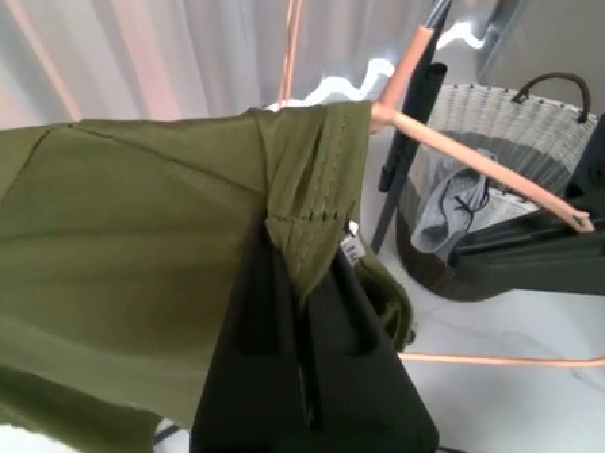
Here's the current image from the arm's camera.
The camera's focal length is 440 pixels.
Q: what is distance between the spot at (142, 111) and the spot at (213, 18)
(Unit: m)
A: 0.341 m
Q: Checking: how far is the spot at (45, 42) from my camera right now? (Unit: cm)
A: 96.9 cm
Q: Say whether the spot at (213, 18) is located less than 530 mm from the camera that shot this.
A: no
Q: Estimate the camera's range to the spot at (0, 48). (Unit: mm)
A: 904 mm
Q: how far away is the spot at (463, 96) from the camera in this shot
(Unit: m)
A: 1.053 m
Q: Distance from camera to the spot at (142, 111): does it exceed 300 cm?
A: no
